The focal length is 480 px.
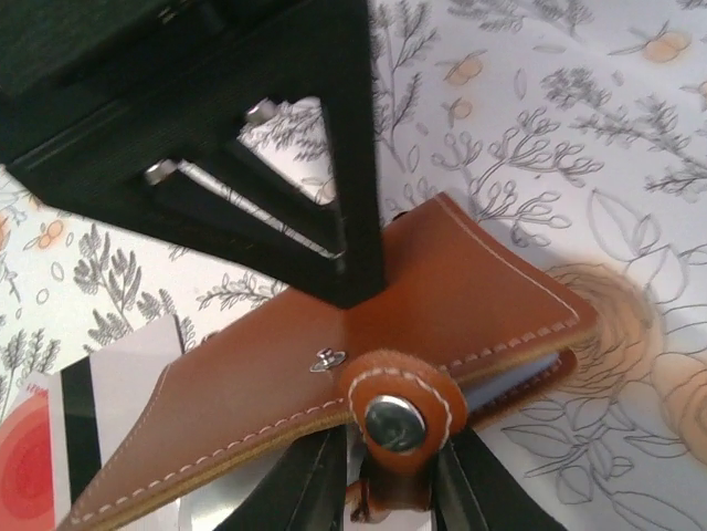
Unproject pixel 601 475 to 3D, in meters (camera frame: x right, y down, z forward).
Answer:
(0.062, 0.052, 0.114)

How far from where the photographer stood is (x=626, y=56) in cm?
16.0

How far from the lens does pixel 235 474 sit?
141mm

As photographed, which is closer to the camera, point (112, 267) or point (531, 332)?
point (531, 332)

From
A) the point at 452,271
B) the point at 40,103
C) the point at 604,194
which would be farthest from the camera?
the point at 604,194

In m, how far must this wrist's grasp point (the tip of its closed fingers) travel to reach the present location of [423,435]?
0.02

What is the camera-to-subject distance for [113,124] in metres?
0.08

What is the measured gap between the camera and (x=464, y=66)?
0.18 metres

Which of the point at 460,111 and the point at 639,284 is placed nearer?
the point at 639,284

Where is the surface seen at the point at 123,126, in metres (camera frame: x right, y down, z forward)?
(-0.037, -0.022, 0.078)

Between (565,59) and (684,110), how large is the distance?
0.147 ft

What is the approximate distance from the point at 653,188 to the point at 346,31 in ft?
0.37

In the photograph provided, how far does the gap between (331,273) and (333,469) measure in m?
0.05

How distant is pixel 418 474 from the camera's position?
8.1 centimetres

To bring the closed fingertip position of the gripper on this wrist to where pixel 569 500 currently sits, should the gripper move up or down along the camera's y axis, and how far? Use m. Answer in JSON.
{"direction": "down", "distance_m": 0.024}

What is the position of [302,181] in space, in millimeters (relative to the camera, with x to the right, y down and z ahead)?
(-19, -32, 183)

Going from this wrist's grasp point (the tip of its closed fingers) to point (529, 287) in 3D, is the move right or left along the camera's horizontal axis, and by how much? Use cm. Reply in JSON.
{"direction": "right", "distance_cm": 3.0}

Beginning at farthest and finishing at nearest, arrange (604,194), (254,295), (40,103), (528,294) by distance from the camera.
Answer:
(254,295) > (604,194) > (528,294) > (40,103)

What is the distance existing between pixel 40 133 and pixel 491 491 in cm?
8.6

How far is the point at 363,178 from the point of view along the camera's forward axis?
0.10m

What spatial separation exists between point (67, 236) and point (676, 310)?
0.23 m

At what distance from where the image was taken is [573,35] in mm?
171

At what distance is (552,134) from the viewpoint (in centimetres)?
15.7

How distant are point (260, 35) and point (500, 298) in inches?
2.68

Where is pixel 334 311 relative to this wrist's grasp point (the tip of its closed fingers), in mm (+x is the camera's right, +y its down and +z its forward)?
(-13, -22, 37)

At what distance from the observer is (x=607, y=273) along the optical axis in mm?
133

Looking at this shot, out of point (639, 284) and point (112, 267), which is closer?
point (639, 284)
